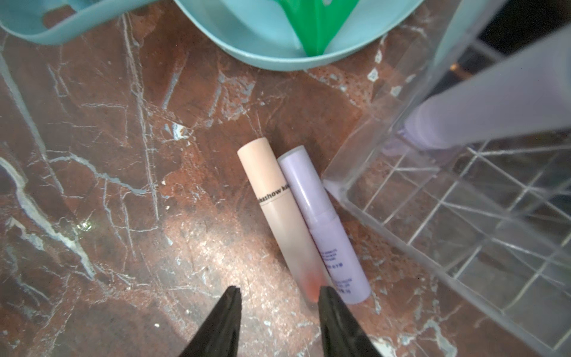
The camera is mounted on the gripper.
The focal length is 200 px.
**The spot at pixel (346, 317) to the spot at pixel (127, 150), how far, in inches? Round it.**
The real-world distance between the spot at pixel (346, 317) and the spot at pixel (127, 150) is approximately 6 in.

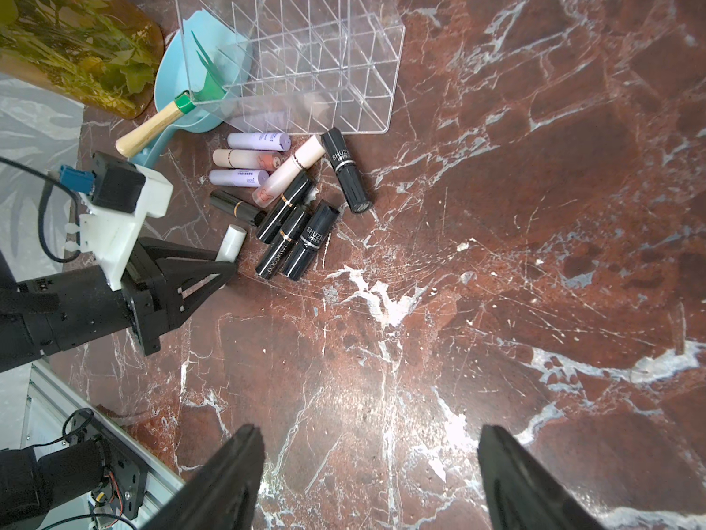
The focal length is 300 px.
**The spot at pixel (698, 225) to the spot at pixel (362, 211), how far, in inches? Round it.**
The real-world distance between the spot at pixel (698, 225) and the spot at pixel (362, 211) is approximately 9 in.

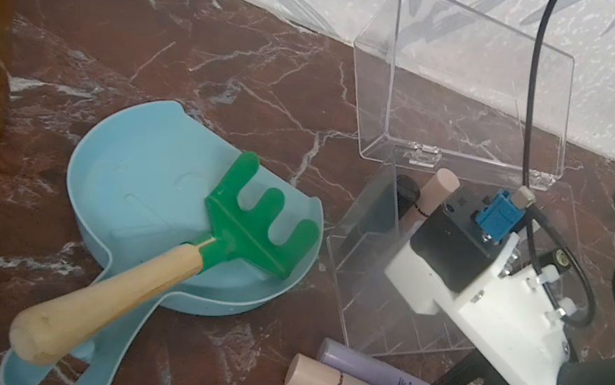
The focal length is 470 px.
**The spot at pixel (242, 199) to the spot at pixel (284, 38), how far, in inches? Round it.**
The real-world distance between the spot at pixel (242, 199) and the spot at pixel (284, 38) is approximately 8 in.

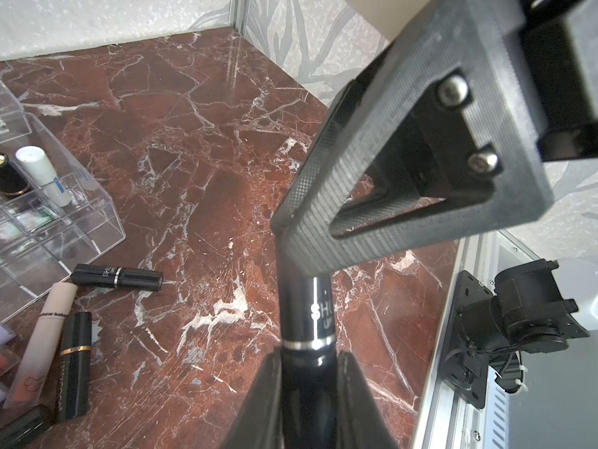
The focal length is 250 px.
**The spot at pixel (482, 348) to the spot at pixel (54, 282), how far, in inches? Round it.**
The real-world distance between the spot at pixel (482, 348) and the spot at pixel (54, 282) is approximately 21 in.

